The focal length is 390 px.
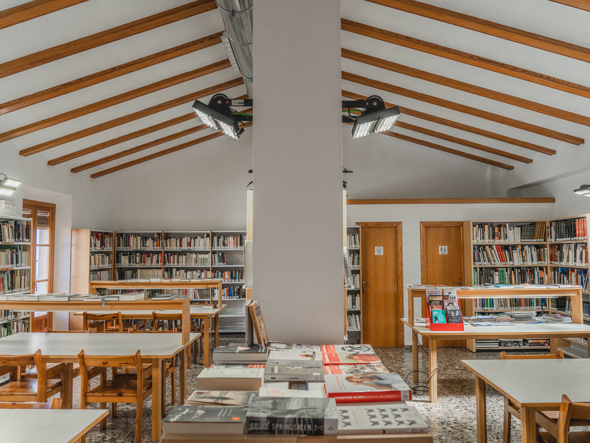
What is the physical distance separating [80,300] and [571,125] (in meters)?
6.36

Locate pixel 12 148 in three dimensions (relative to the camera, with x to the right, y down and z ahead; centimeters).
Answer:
(-392, -101, 558)

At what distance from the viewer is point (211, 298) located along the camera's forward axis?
783 centimetres

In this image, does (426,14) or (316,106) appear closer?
(316,106)

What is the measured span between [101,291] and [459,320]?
262 inches

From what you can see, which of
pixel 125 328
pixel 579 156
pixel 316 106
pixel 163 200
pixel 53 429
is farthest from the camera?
pixel 163 200

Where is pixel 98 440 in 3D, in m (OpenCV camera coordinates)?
(-1.72, 1.92, 3.50)

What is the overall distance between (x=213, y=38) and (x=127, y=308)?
3.37 metres

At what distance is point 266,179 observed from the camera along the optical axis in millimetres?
2719

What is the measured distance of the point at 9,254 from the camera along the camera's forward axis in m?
5.23

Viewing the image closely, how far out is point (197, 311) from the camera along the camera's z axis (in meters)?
5.72

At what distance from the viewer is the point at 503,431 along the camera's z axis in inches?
115

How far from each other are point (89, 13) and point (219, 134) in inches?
187

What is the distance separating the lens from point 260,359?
2162 millimetres

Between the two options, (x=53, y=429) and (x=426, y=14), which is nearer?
(x=53, y=429)

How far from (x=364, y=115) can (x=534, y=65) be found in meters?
2.57

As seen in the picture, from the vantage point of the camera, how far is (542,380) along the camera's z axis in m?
2.46

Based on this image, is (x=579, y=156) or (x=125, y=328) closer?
(x=579, y=156)

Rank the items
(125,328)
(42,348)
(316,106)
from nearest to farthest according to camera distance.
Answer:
(316,106) < (42,348) < (125,328)

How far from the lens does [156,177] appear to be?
8.53 m

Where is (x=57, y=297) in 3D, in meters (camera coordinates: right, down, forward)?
(-2.30, 0.73, 3.86)

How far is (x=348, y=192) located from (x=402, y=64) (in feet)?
11.1

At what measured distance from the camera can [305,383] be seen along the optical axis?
6.04ft
